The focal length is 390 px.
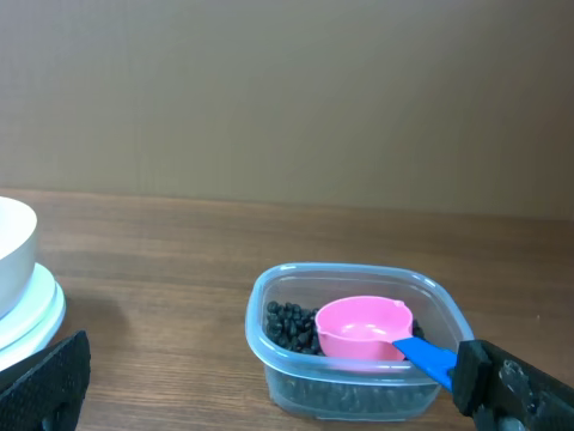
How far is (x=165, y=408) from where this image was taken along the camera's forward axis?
0.286m

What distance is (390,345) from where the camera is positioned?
0.265 metres

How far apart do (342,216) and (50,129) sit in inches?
18.48

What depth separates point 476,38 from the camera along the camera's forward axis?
0.533 meters

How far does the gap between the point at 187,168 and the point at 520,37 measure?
0.514 meters

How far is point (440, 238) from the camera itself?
56.2 cm

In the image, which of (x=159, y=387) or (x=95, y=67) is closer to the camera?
(x=159, y=387)

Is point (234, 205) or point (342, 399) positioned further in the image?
point (234, 205)

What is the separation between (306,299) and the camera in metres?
0.346

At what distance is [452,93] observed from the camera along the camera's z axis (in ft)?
1.853

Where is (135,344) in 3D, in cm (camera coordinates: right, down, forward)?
(-13.4, 11.4, 34.0)

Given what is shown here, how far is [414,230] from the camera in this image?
1.904 ft

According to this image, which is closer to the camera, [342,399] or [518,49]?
[342,399]

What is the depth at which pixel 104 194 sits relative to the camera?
622 mm

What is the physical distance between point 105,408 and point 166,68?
44.2 centimetres

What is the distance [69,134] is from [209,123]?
0.220 m

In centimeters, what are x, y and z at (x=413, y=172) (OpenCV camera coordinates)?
(19.9, -6.7, 61.8)
